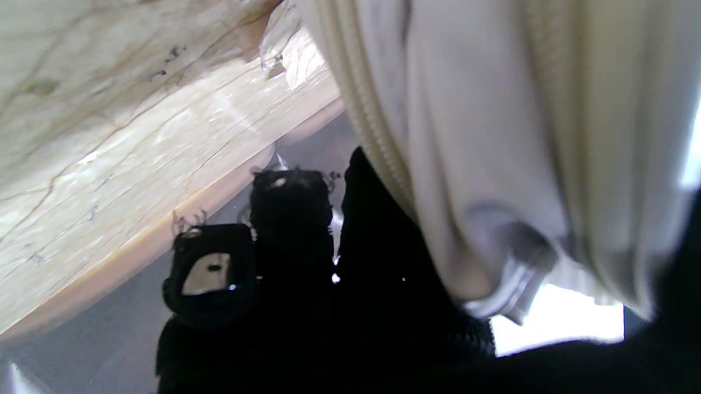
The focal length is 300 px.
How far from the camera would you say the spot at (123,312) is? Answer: 0.344 metres
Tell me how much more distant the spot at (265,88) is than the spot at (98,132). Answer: 0.110 metres
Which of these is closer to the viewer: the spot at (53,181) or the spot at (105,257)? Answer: The spot at (53,181)
